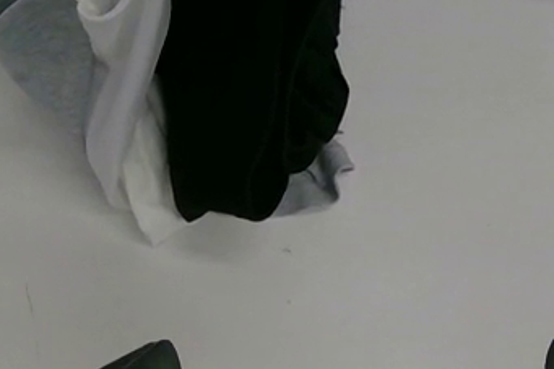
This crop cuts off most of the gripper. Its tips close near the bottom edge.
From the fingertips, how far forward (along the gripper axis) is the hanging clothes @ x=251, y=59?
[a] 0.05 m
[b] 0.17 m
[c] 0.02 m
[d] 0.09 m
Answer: b
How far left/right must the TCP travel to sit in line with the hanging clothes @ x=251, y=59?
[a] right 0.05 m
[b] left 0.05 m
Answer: b
